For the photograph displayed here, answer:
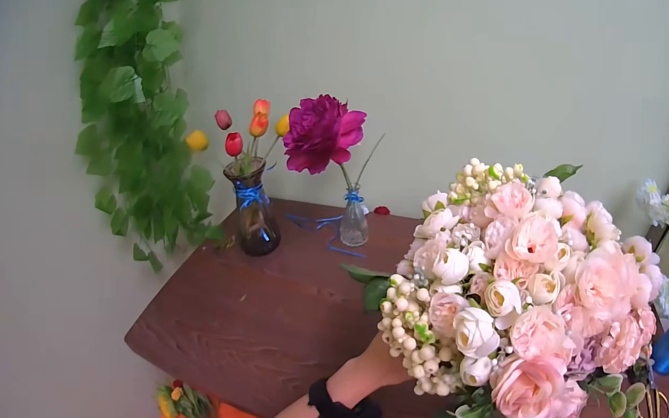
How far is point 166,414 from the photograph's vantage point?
69.4cm

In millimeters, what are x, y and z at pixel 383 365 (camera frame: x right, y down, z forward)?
(48, 168, 320)

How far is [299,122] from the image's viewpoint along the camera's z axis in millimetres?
563

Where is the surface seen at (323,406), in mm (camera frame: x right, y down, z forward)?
(-20, 200, 293)

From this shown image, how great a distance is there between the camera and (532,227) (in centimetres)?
19.8

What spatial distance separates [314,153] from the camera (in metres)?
0.540

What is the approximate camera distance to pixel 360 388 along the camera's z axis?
0.306m

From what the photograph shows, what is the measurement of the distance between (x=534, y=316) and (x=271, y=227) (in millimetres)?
675

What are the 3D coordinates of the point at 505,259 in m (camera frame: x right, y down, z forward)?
(0.119, 0.035, 0.204)

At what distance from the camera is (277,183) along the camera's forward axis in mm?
981

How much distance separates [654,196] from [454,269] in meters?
0.631

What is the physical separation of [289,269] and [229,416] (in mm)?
458

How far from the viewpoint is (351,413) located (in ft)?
1.020

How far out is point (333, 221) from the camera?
0.844m

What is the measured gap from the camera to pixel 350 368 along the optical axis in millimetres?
324
